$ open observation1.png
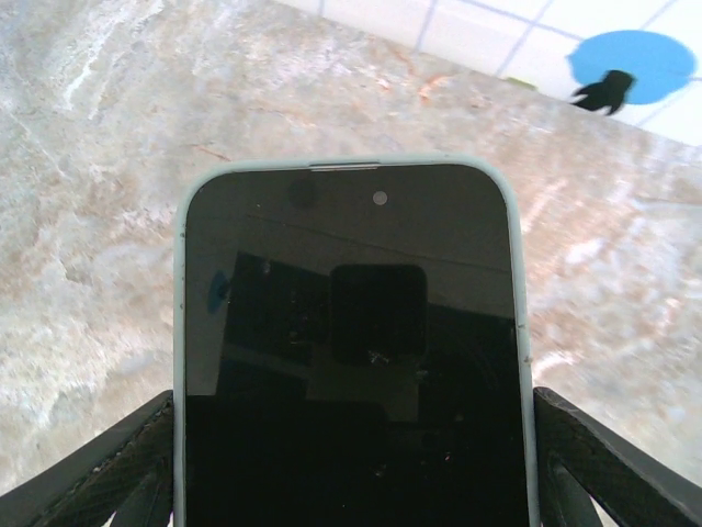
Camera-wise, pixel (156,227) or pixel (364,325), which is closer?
Pixel (364,325)

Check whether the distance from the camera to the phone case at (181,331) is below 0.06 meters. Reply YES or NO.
NO

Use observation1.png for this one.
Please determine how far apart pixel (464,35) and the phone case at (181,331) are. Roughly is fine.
Around 0.32 meters

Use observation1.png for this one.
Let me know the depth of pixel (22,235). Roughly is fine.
Around 0.22 meters

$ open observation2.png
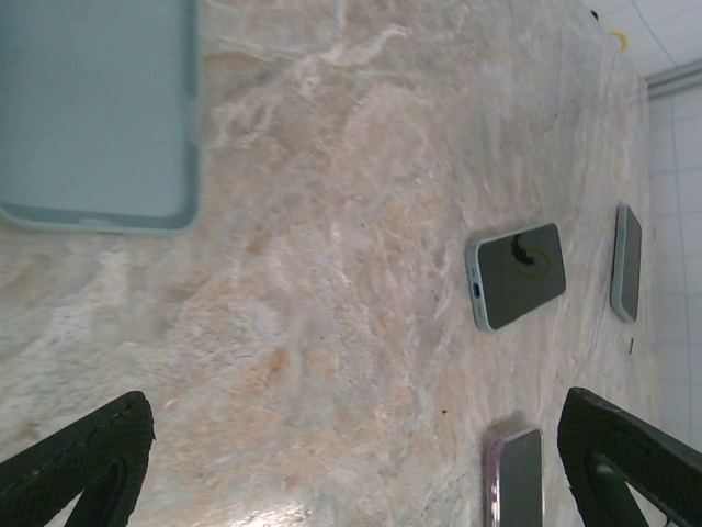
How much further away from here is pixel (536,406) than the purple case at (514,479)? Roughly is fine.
Around 0.06 meters

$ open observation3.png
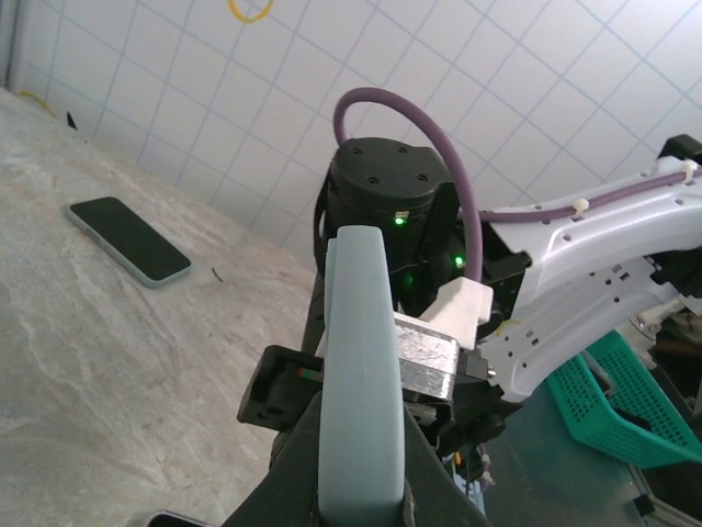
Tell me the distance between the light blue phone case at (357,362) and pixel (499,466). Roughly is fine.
Around 0.64 meters

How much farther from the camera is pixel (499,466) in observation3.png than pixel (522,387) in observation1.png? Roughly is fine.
0.53 meters

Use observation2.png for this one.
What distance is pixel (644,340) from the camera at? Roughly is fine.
Around 0.62 meters

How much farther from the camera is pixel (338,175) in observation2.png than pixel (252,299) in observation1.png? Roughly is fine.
0.16 meters

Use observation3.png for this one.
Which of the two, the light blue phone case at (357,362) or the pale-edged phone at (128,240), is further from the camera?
The pale-edged phone

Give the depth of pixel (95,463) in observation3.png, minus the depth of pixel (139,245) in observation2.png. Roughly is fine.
0.16 meters

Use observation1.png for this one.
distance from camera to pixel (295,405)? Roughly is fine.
Around 0.09 meters

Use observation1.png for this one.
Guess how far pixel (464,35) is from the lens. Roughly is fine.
Around 0.32 meters

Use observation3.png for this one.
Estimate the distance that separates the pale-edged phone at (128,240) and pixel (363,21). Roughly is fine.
Around 0.43 meters

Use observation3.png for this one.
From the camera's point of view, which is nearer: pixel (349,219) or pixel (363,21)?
Pixel (349,219)

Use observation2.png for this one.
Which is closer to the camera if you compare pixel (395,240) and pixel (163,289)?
Pixel (163,289)

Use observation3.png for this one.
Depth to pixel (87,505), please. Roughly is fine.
Around 0.32 meters

